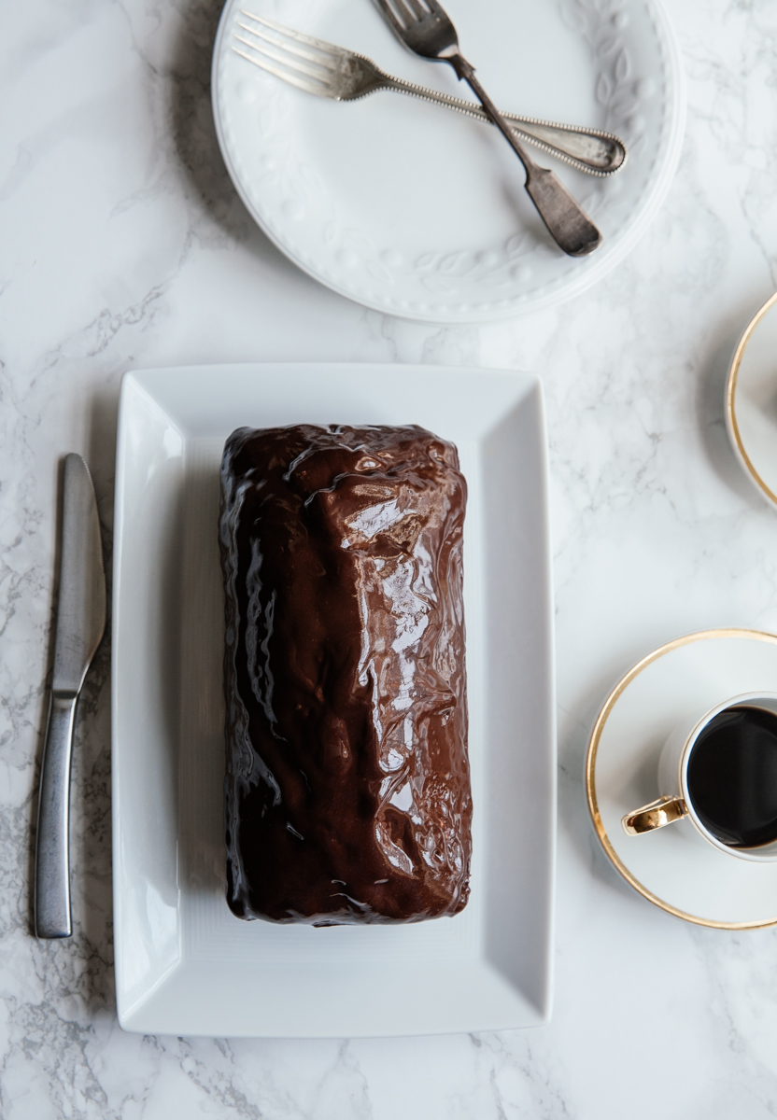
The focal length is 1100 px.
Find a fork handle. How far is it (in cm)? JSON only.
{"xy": [537, 133], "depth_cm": 49.7}
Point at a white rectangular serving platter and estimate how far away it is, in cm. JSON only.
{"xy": [185, 721], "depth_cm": 48.8}
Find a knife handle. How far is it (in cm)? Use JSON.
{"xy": [55, 824], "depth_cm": 48.2}
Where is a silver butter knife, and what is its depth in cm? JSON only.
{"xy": [65, 693], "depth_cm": 48.7}
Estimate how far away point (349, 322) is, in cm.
50.9
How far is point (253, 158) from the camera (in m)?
0.489
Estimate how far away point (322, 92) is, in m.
0.497
